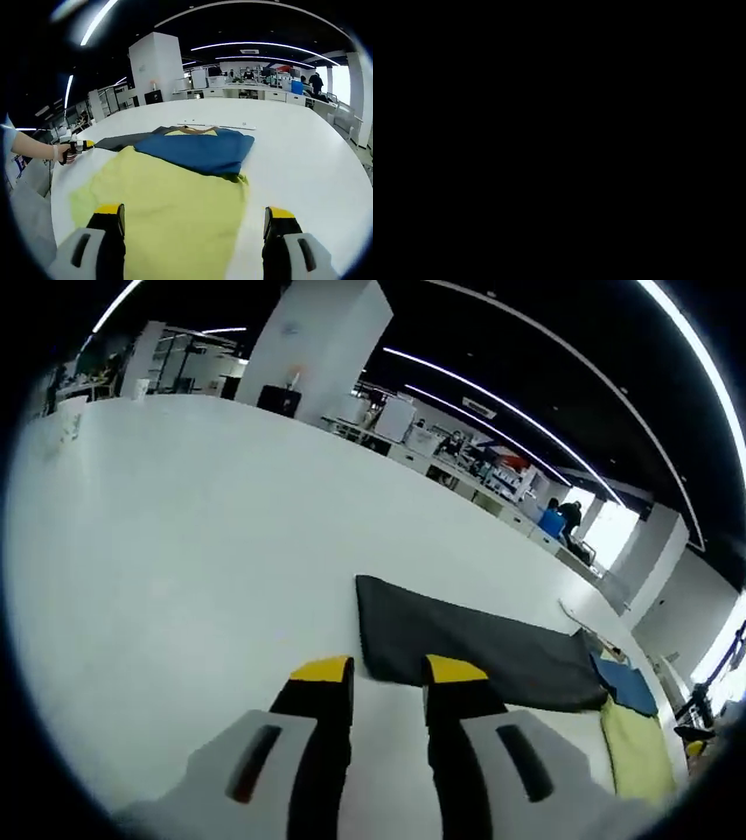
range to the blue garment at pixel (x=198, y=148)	27 cm
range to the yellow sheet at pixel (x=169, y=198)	18 cm
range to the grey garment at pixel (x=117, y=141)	44 cm
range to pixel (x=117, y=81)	437 cm
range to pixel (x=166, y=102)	110 cm
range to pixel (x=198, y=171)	22 cm
